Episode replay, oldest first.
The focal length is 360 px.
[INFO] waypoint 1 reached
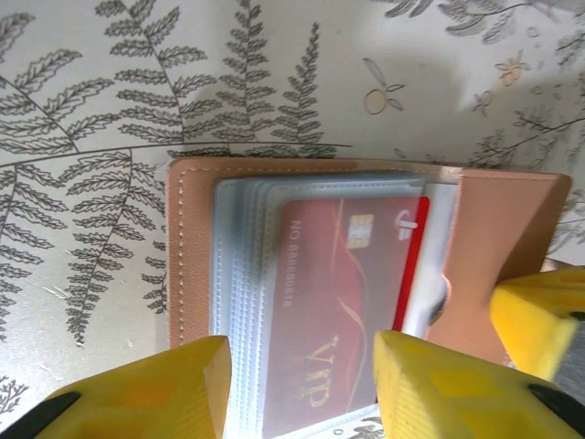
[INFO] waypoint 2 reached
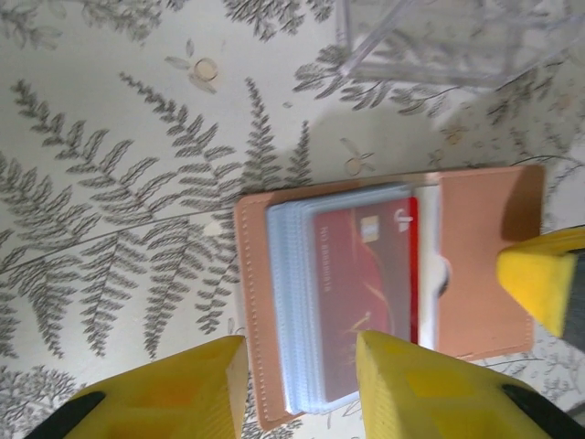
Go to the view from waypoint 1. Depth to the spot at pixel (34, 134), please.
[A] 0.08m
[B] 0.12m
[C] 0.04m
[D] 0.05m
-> A
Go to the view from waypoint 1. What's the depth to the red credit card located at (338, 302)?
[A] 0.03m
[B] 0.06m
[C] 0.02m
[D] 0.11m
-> D
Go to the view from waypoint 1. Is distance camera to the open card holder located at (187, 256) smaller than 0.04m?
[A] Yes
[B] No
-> B
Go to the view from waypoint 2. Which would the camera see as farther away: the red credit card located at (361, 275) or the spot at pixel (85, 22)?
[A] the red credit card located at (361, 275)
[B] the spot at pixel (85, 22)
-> A
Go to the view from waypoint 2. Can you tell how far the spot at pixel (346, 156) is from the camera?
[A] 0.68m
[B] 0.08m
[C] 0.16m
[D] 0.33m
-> C
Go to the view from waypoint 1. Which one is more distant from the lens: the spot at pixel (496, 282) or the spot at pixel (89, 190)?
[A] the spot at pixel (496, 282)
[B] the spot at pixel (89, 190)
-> A
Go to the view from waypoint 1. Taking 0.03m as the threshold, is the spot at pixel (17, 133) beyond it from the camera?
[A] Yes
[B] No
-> A
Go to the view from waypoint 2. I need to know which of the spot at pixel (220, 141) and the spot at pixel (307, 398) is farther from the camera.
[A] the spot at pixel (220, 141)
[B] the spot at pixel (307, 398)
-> B
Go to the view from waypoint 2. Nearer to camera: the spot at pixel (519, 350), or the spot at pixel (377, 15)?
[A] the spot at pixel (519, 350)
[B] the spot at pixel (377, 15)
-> B
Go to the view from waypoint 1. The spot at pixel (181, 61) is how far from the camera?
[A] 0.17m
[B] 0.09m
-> B
